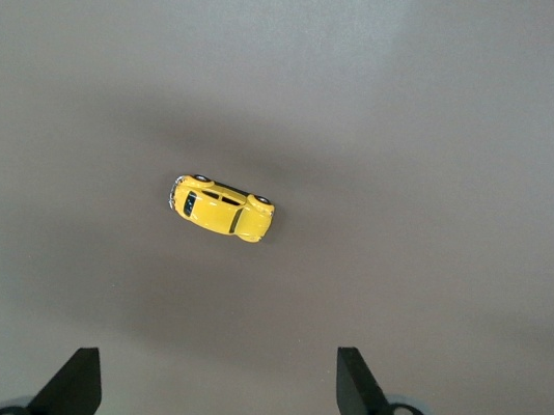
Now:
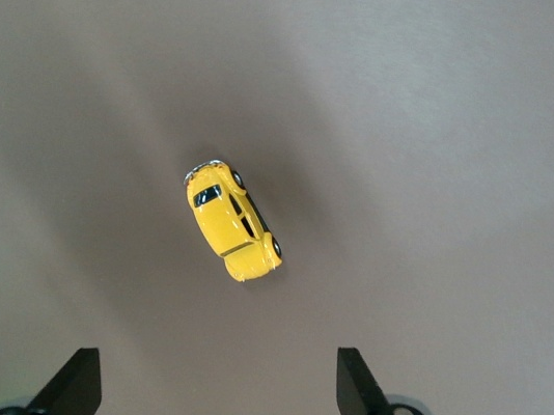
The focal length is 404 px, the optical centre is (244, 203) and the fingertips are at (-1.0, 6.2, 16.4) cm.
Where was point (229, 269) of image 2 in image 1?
[244, 237]
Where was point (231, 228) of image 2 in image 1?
[220, 210]
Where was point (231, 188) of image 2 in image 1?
[201, 186]
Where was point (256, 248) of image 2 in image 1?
[248, 210]
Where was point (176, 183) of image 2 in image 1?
[169, 213]
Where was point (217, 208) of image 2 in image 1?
[202, 205]
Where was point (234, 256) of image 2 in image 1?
[240, 227]
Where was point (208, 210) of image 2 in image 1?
[197, 211]
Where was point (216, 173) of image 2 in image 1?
[185, 186]
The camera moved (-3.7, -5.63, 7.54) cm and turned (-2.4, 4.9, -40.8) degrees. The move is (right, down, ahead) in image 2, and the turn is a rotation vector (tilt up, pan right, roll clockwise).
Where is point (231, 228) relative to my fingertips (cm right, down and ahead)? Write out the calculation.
Match in image 1: (220, 210)
Lens distortion: small
Corrected for the turn = (220, 210) rotated by (2.4, -4.9, 40.8) degrees = (195, 165)
Disparity in y = 165 - 228 = -63 px
Pixels from centre = 165 - 203 = -38 px
Depth = (focal length · move down - pixels from centre · move ahead) / disparity = (404 · (-5.63) - (-38) · 7.54) / (-63) = (-2274.52 - (-286.52)) / (-63) = -1988 / (-63) = 31.6 cm
Right of the camera = (x - centre x) · depth / focal length = (231 - 244) · 31.6 / 404 = -1.0 cm
Down from the camera = (y - centre y) · depth / focal length = (228 - 203) · 31.6 / 404 = 2.0 cm
Offset = (right, down, depth) - fingertips = (-1.0, 2.0, 31.6) - (-1.0, 6.2, 16.4) = (0.0, -4.2, 15.2) cm
Would the fingertips close on that exact spot? no
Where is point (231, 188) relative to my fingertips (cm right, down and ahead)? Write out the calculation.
Match in image 1: (201, 186)
Lens distortion: small
Corrected for the turn = (201, 186) rotated by (2.4, -4.9, 40.8) degrees = (196, 134)
Disparity in y = 134 - 188 = -54 px
Pixels from centre = 134 - 203 = -69 px
Depth = (focal length · move down - pixels from centre · move ahead) / disparity = (404 · (-5.63) - (-69) · 7.54) / (-54) = (-2274.52 - (-520.26)) / (-54) = -1754.26 / (-54) = 32.5 cm
Right of the camera = (x - centre x) · depth / focal length = (231 - 244) · 32.5 / 404 = -1.0 cm
Down from the camera = (y - centre y) · depth / focal length = (188 - 203) · 32.5 / 404 = -1.2 cm
Offset = (right, down, depth) - fingertips = (-1.0, -1.2, 32.5) - (-1.0, 6.2, 16.4) = (0.0, -7.4, 16.1) cm
Would the fingertips close on that exact spot? no
